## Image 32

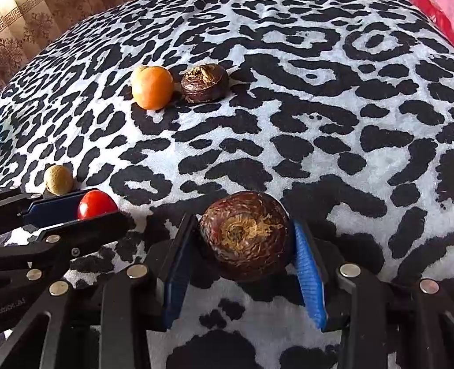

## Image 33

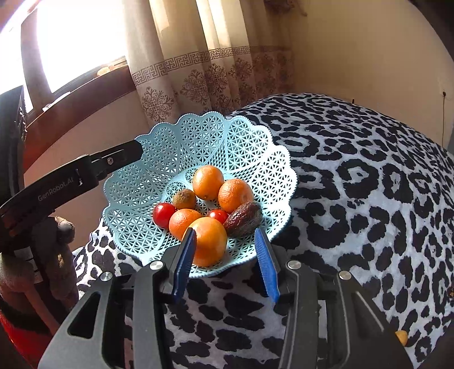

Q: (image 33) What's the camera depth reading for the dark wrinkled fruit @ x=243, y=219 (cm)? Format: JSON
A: {"answer_cm": 14.8}
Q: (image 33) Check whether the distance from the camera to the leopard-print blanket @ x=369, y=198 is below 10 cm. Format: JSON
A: {"answer": false}
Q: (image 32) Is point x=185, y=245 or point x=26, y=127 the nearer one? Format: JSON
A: {"answer": "point x=185, y=245"}
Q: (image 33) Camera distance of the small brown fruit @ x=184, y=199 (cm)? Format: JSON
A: {"answer_cm": 19.2}
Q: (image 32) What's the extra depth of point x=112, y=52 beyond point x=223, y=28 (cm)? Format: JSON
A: {"answer_cm": 4.7}
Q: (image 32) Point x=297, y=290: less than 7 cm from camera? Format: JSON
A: {"answer": false}
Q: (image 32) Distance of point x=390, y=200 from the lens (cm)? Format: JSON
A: {"answer_cm": 13.3}
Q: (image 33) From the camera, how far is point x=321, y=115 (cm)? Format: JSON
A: {"answer_cm": 32.3}
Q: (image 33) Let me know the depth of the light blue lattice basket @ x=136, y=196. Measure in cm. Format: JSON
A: {"answer_cm": 20.8}
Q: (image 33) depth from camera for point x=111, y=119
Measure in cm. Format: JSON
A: {"answer_cm": 49.4}
